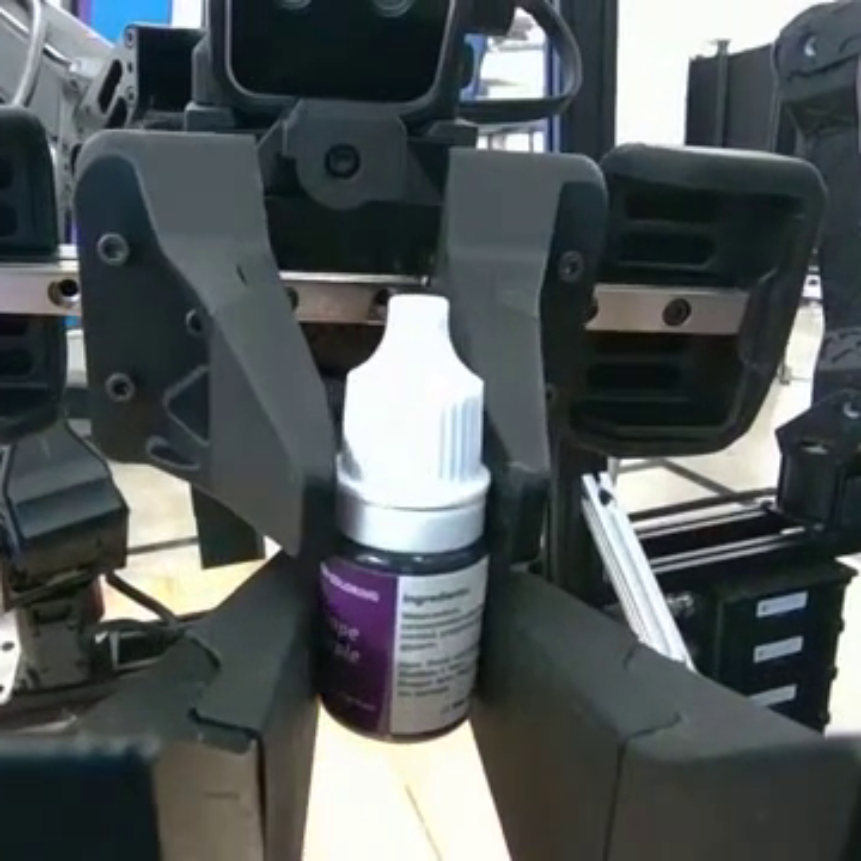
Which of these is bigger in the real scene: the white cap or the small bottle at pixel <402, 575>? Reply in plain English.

Measured along its longest side, the larger of the white cap and the small bottle at pixel <402, 575> is the small bottle.

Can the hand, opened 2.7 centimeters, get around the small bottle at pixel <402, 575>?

yep

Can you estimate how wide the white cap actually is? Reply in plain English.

The physical width of the white cap comes out to 1.4 centimeters.

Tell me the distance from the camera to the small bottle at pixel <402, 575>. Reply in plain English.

In this image, the depth of the small bottle at pixel <402, 575> is roughly 8.0 centimeters.

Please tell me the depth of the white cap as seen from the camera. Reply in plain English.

Measured from the camera, the white cap is 7.8 centimeters away.

